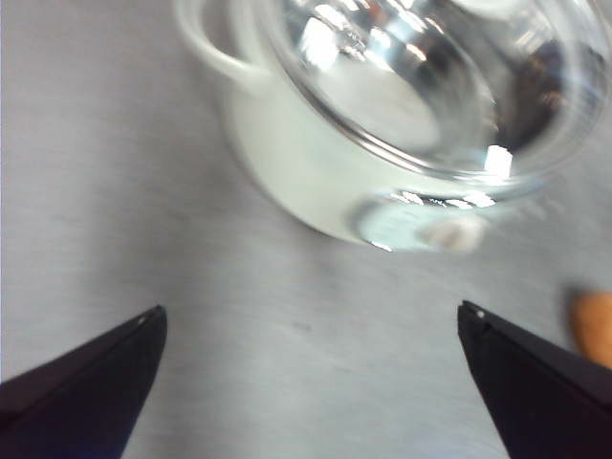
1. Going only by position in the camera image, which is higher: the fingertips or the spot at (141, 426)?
The fingertips are higher in the camera image.
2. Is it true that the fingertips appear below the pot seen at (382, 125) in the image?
Yes.
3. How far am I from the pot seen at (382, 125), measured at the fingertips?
It measures 0.288 m.
